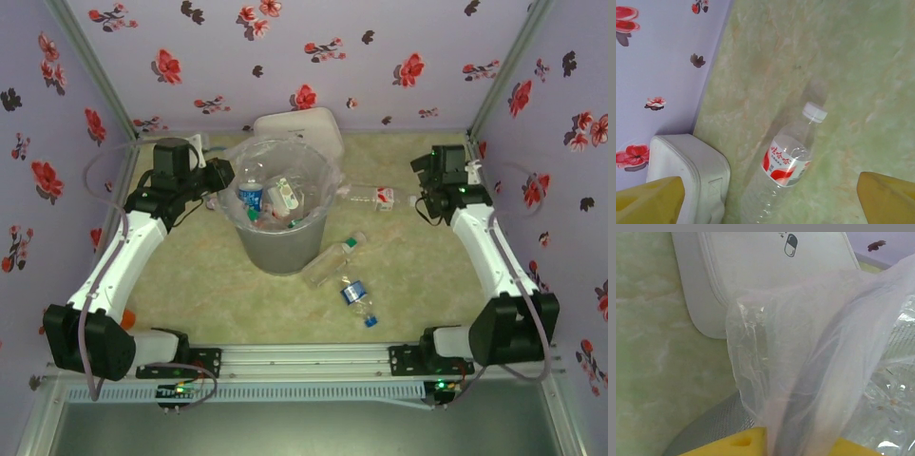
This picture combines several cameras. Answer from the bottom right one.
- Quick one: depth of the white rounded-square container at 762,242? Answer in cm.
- 36.9 centimeters
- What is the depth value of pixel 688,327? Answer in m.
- 0.379 meters
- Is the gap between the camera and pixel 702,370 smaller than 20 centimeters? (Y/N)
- N
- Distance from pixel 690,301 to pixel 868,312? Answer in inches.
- 12.2 inches
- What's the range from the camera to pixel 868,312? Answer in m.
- 0.094 meters
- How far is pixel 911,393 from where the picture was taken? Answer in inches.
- 8.5 inches
